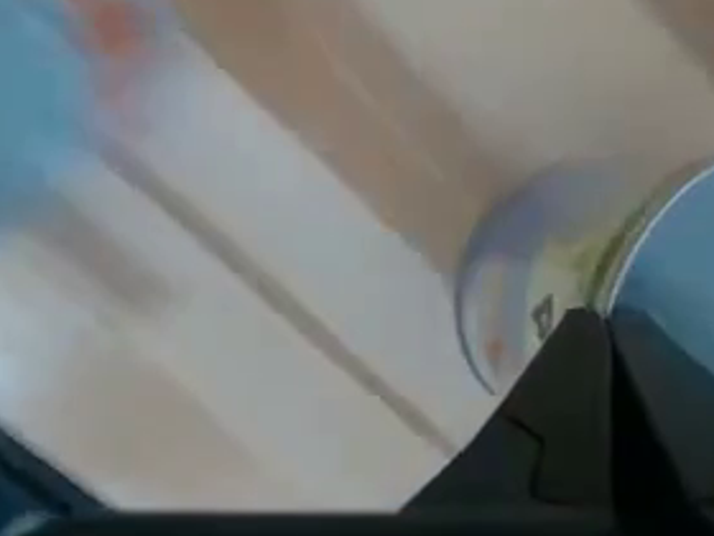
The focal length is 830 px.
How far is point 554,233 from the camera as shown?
22.3cm

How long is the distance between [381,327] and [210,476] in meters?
0.08

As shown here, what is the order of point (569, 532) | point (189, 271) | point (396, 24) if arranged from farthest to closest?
point (189, 271)
point (396, 24)
point (569, 532)

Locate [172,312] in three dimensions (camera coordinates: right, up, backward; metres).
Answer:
(-0.053, -0.013, -0.261)

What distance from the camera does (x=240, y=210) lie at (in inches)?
9.53

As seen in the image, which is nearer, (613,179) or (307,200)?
(613,179)

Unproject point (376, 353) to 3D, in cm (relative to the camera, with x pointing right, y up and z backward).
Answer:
(0.7, -2.5, -25.1)

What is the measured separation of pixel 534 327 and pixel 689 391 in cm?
16.2

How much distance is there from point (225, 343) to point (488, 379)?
0.08m

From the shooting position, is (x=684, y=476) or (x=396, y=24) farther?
(x=396, y=24)

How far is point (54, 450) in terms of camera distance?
291mm

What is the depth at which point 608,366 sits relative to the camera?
0.08 metres

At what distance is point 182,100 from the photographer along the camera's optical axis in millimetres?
233

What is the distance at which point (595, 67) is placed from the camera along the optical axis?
7.98 inches

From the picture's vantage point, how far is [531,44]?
20.4 centimetres

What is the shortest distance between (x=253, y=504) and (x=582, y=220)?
0.14 metres

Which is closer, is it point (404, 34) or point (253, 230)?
point (404, 34)

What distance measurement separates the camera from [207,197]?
0.24 metres

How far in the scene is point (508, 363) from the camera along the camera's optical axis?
242mm

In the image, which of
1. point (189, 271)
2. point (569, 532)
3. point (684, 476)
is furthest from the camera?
point (189, 271)

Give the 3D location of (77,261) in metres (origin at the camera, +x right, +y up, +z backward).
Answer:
(-0.080, 0.003, -0.260)

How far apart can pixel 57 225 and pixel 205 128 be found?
0.183 ft
